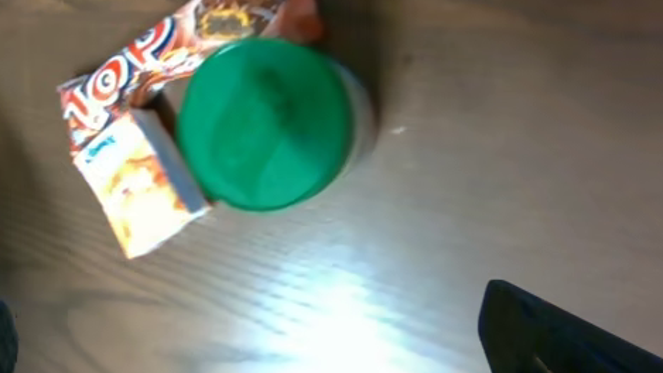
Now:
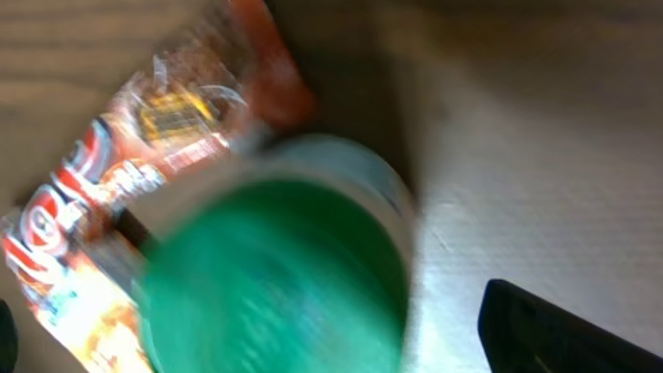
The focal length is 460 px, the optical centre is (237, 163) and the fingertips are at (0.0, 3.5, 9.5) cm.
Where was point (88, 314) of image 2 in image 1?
[118, 158]
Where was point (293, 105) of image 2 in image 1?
[308, 30]
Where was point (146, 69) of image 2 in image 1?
out of view
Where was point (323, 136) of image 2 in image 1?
[325, 54]
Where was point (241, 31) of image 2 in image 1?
out of view
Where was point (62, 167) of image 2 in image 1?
[135, 45]
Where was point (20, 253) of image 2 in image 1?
[80, 104]
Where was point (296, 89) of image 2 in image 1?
[313, 20]
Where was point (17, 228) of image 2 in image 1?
[84, 84]
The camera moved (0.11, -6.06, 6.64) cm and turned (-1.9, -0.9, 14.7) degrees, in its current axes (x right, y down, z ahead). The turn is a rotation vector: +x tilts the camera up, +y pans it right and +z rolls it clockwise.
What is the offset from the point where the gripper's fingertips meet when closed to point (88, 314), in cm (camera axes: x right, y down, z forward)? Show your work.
Same point in image 1: (118, 158)
Lens distortion: small
With the camera's turn undone = (118, 158) rotated by (1.9, 0.9, -14.7) degrees = (126, 172)
Disparity in y = 172 - 314 = -142 px
Pixels from centre = 172 - 163 = 9 px
Depth = (focal length × move down - pixels from centre × move ahead) / disparity = (460 × (-6.06) - 9 × 6.64) / (-142) = (-2787.6 - 59.76) / (-142) = -2847.36 / (-142) = 20.1 cm
Right of the camera = (x - centre x) × depth / focal length = (88 - 237) × 20.1 / 460 = -6.5 cm
Down from the camera = (y - centre y) × depth / focal length = (314 - 163) × 20.1 / 460 = 6.6 cm
Offset = (right, down, depth) - fingertips = (-6.5, 6.6, 20.1) - (0.0, 3.5, 9.5) = (-6.5, 3.1, 10.6) cm
Would closing now pinch that exact spot? no
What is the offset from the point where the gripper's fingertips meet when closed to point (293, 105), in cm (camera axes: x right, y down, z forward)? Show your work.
Same point in image 1: (308, 30)
Lens distortion: small
With the camera's turn undone = (308, 30) rotated by (1.9, 0.9, -14.7) degrees = (278, -2)
Disparity in y = -2 - 105 = -107 px
Pixels from centre = -2 - 163 = -165 px
Depth = (focal length × move down - pixels from centre × move ahead) / disparity = (460 × (-6.06) - (-165) × 6.64) / (-107) = (-2787.6 - (-1095.6)) / (-107) = -1692 / (-107) = 15.8 cm
Right of the camera = (x - centre x) × depth / focal length = (293 - 237) × 15.8 / 460 = 1.9 cm
Down from the camera = (y - centre y) × depth / focal length = (105 - 163) × 15.8 / 460 = -2.0 cm
Offset = (right, down, depth) - fingertips = (1.9, -2.0, 15.8) - (0.0, 3.5, 9.5) = (1.9, -5.5, 6.3) cm
Would closing now pinch that exact spot? no
